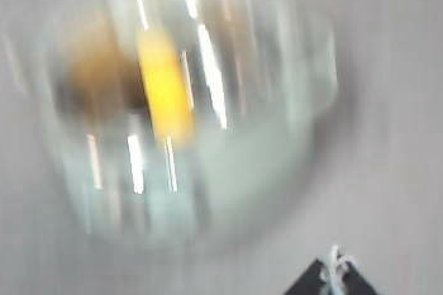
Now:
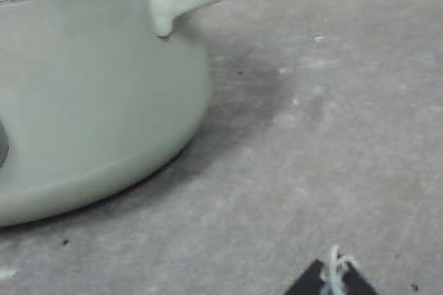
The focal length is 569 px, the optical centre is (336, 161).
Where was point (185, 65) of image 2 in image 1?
[304, 123]
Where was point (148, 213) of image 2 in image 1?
[282, 216]
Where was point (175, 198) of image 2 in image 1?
[297, 204]
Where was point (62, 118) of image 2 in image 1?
[240, 177]
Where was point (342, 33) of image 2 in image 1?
[408, 32]
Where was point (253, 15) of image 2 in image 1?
[335, 6]
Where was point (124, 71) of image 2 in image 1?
[273, 144]
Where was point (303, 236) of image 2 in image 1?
[380, 239]
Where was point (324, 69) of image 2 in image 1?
[393, 77]
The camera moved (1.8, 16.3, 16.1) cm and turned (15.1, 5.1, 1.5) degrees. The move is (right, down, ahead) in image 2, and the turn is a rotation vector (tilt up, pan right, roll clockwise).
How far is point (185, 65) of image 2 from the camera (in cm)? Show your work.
Match in image 1: (304, 123)
Lens distortion: small
Without the rotation = (304, 123) rotated by (-15.1, -5.1, -1.5) degrees = (252, 276)
Shift in y = 276 - 65 = 211 px
Pixels from centre = 276 - 161 = 115 px
Depth = (focal length · move down - pixels from centre · move ahead) / shift = (569 · 16.3 - 115 · 16.1) / 211 = (9274.7 - 1851.5) / 211 = 7423.2 / 211 = 35.2 cm
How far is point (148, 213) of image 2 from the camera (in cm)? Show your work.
Match in image 1: (282, 216)
Lens distortion: small
Without the rotation = (282, 216) rotated by (-15.1, -5.1, -1.5) degrees = (228, 379)
Shift in y = 379 - 213 = 166 px
Pixels from centre = 379 - 161 = 218 px
Depth = (focal length · move down - pixels from centre · move ahead) / shift = (569 · 16.3 - 218 · 16.1) / 166 = (9274.7 - 3509.8) / 166 = 5764.9 / 166 = 34.7 cm
